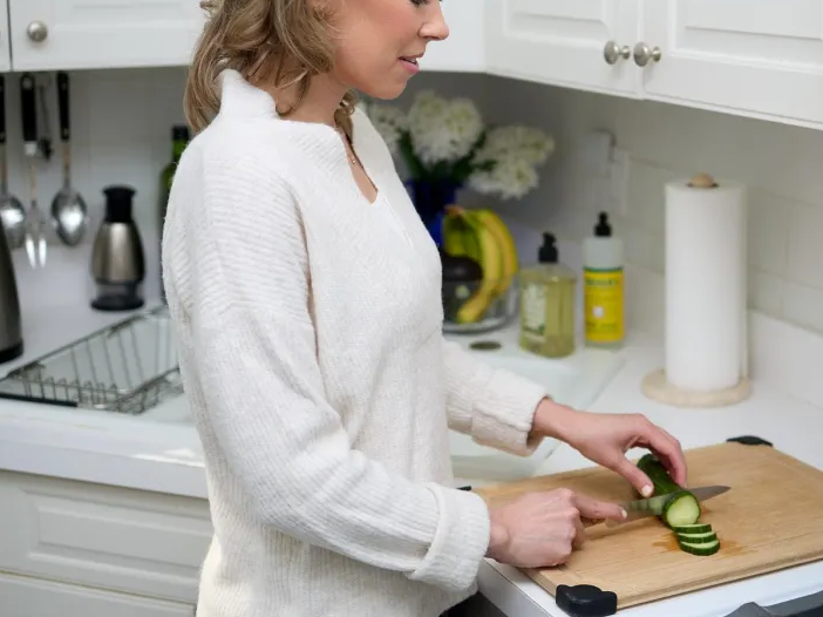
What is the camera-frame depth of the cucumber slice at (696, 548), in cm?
139.4
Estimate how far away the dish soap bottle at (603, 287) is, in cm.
218.2
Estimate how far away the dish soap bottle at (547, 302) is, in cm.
217.4
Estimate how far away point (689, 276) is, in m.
1.945
